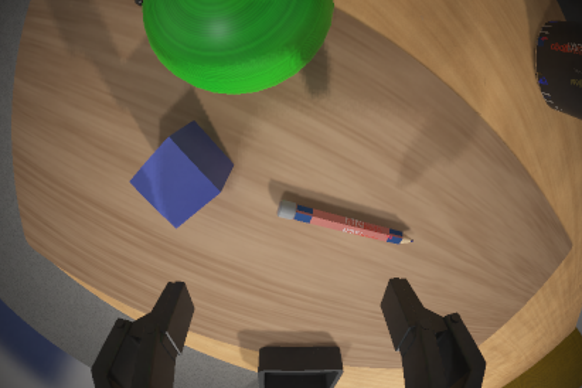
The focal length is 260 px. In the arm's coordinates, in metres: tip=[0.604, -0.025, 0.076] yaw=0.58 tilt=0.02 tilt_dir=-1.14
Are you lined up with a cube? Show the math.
Cube: at (183, 174)
Spot straight below the gripper: (286, 225)
Error right in the picture ≈ -0.046 m
Error up in the picture ≈ 0.052 m
Picture right, in the arm's axes = (cos(yaw), sin(yaw)) = (cos(0.58), sin(0.58)) = (0.836, 0.548)
Picture up, in the arm's axes = (-sin(yaw), cos(yaw)) = (-0.548, 0.836)
Move = error right × picture right + error up × picture up = -0.046 × (0.836, 0.548) + 0.052 × (-0.548, 0.836) = (-0.067, 0.018) m
Goal = tip + move = (0.604, -0.025) + (-0.067, 0.018) = (0.537, -0.007) m
Distance to move = √((-0.067)² + 0.018²) = 0.069 m
Lined up (within 0.02 m)? 0.069 ≥ 0.02, so no
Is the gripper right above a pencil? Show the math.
Pencil: at (340, 223)
Spot straight below the gripper: (286, 225)
Error right in the picture ≈ 0.032 m
Error up in the picture ≈ 0.007 m
Picture right, in the arm's axes = (cos(yaw), sin(yaw)) = (cos(0.58), sin(0.58)) = (0.836, 0.548)
Picture up, in the arm's axes = (-sin(yaw), cos(yaw)) = (-0.548, 0.836)
Move = error right × picture right + error up × picture up = 0.032 × (0.836, 0.548) + 0.007 × (-0.548, 0.836) = (0.023, 0.023) m
Goal = tip + move = (0.604, -0.025) + (0.023, 0.023) = (0.627, -0.002) m
Distance to move = √(0.023² + 0.023²) = 0.033 m
Lined up (within 0.02 m)? 0.033 ≥ 0.02, so no
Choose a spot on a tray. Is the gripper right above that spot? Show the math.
Tray: at (299, 363)
Spot straight below the gripper: (286, 225)
Error right in the picture ≈ 0.011 m
Error up in the picture ≈ -0.162 m
Picture right, in the arm's axes = (cos(yaw), sin(yaw)) = (cos(0.58), sin(0.58)) = (0.836, 0.548)
Picture up, in the arm's axes = (-sin(yaw), cos(yaw)) = (-0.548, 0.836)
Move = error right × picture right + error up × picture up = 0.011 × (0.836, 0.548) + (-0.162) × (-0.548, 0.836) = (0.098, -0.129) m
Goal = tip + move = (0.604, -0.025) + (0.098, -0.129) = (0.702, -0.154) m
Distance to move = √(0.098² + (-0.129)²) = 0.162 m
Lined up (within 0.02 m)? 0.162 ≥ 0.02, so no
